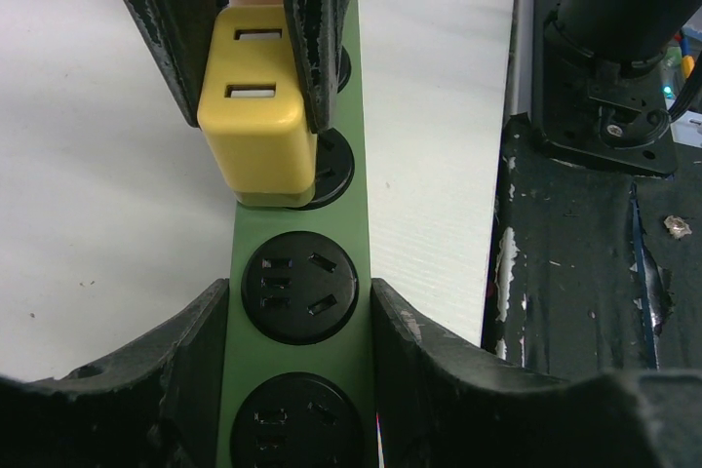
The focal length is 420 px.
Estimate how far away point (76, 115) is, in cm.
21.6
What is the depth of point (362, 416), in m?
0.118
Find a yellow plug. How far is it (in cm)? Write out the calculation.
Location: (261, 140)
Opposite edges: (199, 123), (302, 96)
Size in pixels = sqrt((302 - 199)**2 + (123 - 96)**2) = 106 px
Physical size ~ 2.5 cm
Depth = focal length * physical size / size in pixels = 420 * 2.5 / 106 = 9.9 cm
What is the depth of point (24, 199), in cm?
19.0
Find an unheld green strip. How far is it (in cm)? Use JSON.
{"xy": [261, 358], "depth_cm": 12.5}
